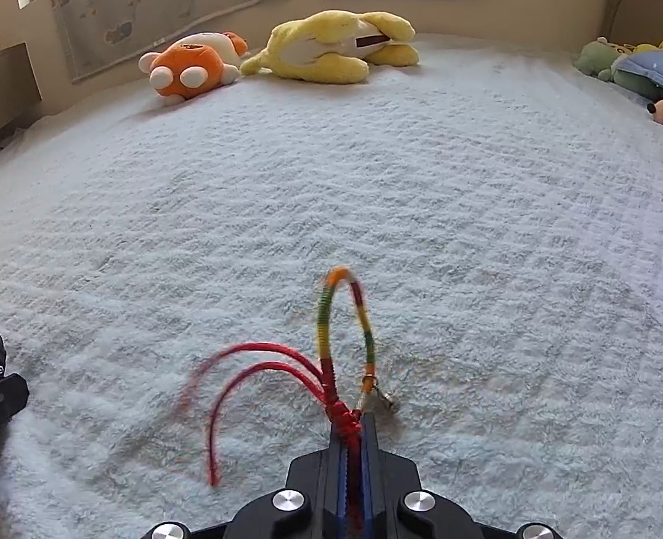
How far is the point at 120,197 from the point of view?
265mm

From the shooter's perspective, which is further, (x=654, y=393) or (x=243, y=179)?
(x=243, y=179)

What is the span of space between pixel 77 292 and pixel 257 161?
15.7 centimetres

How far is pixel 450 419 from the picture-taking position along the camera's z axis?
11.5 cm

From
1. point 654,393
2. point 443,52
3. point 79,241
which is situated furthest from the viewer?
point 443,52

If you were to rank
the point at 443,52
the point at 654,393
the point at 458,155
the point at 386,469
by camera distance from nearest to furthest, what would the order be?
the point at 386,469 < the point at 654,393 < the point at 458,155 < the point at 443,52

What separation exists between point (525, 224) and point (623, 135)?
335 millimetres

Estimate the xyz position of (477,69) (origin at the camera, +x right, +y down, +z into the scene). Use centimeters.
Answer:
(23.7, -35.2, 55.0)

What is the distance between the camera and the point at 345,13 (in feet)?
1.35

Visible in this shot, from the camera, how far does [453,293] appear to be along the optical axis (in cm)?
16.0

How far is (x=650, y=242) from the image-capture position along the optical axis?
0.19 metres

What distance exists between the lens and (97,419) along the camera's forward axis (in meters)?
0.12

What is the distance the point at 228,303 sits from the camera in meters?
0.16

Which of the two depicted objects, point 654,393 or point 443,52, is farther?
point 443,52

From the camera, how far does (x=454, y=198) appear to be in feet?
0.72

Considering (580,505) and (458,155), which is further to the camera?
(458,155)

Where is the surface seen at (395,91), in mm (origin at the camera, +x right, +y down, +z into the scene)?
(71, -213, 409)

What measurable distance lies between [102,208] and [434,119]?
0.967 feet

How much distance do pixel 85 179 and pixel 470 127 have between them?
0.37 meters

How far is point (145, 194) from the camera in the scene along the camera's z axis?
0.853 ft

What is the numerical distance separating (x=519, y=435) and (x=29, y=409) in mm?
211

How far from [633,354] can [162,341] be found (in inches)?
8.26

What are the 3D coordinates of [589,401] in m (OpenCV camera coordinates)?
(0.099, 0.046, 0.114)
